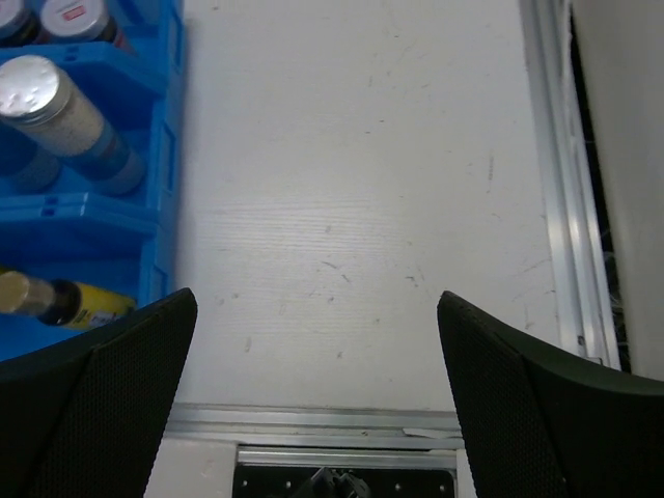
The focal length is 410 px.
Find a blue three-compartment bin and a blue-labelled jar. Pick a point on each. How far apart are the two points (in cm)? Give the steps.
Blue three-compartment bin: at (70, 232), depth ≈ 35.4 cm
Blue-labelled jar: at (43, 103), depth ≈ 30.5 cm
Difference across the image ≈ 9.6 cm
Depth difference = 35.4 − 30.5 = 4.9 cm
Total distance = √(difference across the image² + depth difference²) = √(9.6² + 4.9²) = 10.8 cm
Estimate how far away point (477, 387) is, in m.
0.109
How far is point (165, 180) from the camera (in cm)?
40.7
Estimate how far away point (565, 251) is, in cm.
44.0
